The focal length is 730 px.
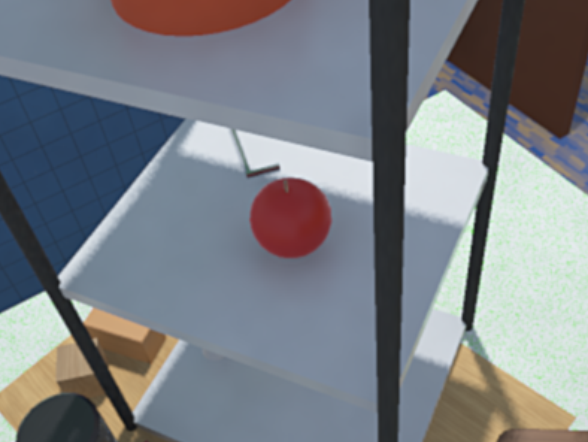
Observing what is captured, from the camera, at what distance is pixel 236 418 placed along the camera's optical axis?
0.705m

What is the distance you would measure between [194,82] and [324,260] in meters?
0.238

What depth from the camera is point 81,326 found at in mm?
590

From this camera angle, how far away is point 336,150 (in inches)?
12.23

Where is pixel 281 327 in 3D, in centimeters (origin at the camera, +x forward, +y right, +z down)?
(50.6, -0.9, 7.5)

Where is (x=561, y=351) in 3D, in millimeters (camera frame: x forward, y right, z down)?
(738, 269, 131)

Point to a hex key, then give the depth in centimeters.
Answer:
(245, 160), 61.8 centimeters

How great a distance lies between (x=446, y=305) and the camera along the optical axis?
0.788 m

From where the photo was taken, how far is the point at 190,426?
0.704 meters

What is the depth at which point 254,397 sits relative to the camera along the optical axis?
2.358 feet

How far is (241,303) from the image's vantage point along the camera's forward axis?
0.523m

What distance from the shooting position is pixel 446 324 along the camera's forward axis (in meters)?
0.756
